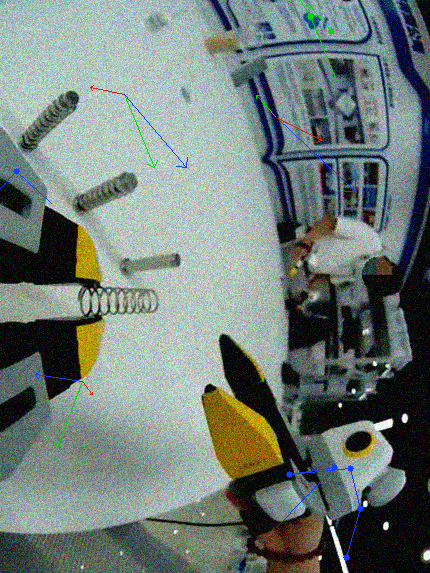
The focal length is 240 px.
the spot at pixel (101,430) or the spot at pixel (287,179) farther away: spot at pixel (287,179)
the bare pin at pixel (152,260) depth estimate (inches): 8
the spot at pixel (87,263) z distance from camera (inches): 3
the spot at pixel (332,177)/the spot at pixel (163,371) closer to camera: spot at pixel (163,371)
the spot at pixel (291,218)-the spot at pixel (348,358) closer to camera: spot at pixel (348,358)
